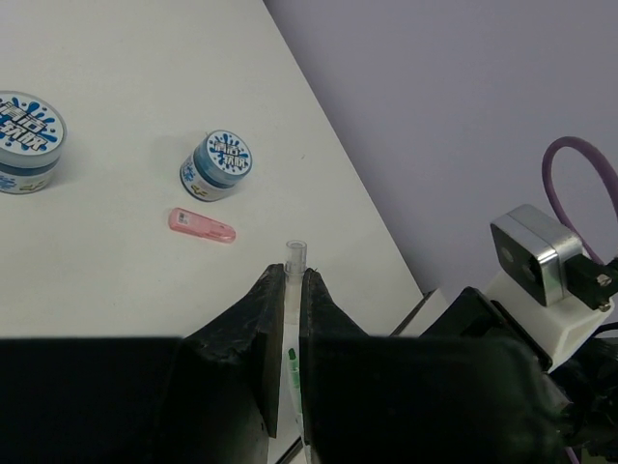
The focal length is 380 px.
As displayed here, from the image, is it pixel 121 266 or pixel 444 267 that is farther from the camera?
pixel 444 267

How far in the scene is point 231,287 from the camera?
0.465 m

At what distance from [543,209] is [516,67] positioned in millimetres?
224

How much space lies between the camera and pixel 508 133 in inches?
23.55

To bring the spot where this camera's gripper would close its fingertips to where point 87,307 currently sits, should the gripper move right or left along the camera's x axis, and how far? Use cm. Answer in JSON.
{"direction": "left", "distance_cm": 20.4}

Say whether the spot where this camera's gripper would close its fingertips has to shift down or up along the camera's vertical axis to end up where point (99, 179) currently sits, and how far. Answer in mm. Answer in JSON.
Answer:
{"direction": "up", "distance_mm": 77}

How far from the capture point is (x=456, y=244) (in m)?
0.707

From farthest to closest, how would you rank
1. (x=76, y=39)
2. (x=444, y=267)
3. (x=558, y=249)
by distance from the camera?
(x=444, y=267)
(x=76, y=39)
(x=558, y=249)

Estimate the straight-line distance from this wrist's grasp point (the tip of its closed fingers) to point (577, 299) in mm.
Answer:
148

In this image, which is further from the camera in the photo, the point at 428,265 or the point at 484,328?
the point at 428,265

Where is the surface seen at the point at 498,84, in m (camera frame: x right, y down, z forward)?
(0.295, -0.235, 0.585)

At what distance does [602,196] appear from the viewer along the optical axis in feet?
1.807

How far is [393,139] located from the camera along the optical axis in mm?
716

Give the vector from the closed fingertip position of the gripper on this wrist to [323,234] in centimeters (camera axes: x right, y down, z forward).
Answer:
(3.0, -1.8, 46.0)

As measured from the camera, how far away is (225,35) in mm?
631

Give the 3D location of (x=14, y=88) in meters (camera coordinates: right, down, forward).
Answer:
(-0.302, -0.150, 0.384)

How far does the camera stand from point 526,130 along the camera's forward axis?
0.582 meters

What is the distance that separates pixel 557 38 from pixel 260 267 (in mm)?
522

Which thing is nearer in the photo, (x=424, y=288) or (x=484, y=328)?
(x=484, y=328)

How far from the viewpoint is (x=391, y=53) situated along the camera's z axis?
2.189ft

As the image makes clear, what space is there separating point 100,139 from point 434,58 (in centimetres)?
52.3

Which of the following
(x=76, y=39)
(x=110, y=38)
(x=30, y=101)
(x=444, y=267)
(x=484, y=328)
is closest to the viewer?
(x=484, y=328)

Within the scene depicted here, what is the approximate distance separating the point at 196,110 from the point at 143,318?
298 mm

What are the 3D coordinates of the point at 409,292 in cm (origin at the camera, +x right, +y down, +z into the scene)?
(18.8, 10.6, 70.8)

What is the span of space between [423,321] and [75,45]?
0.664m

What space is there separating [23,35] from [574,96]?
27.59 inches

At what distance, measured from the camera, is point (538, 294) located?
196 millimetres
